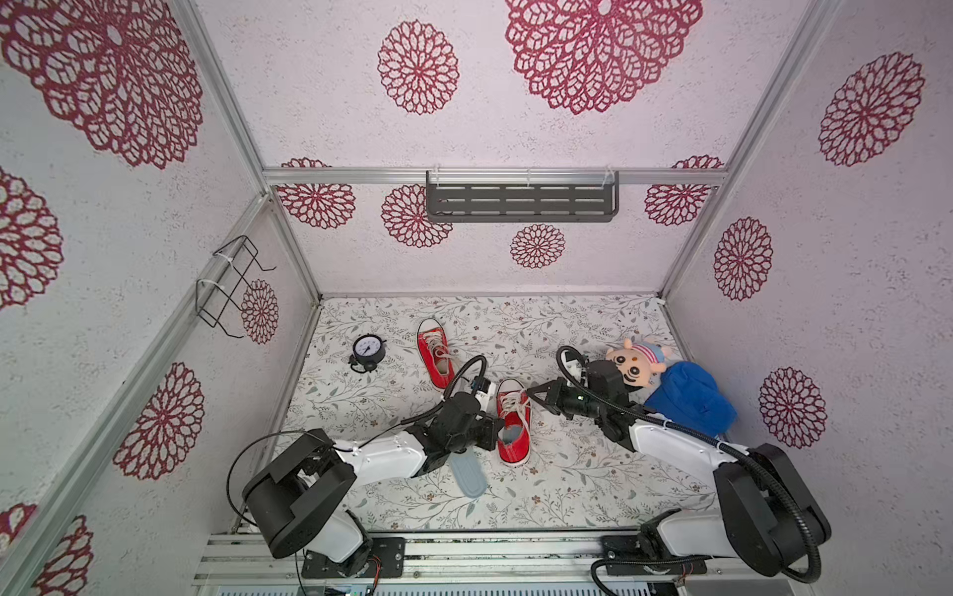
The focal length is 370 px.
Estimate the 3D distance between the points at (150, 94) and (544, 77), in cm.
74.0
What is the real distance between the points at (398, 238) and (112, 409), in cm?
75.3
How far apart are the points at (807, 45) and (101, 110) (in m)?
1.25
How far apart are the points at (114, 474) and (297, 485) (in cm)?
35.6
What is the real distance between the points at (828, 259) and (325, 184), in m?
1.14
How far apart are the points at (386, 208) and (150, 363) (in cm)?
64.9
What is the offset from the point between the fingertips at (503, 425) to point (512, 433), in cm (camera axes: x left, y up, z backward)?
-1.8, -0.7, 4.5
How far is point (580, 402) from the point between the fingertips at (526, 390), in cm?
14.1
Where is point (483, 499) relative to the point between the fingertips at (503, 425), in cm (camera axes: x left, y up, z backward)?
4.6, -15.9, 3.4
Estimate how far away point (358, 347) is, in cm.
107.0
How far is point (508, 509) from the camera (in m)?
0.82
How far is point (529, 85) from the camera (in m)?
0.81
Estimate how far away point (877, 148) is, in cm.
62.0
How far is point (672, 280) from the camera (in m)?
1.21
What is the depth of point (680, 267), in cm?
117.2
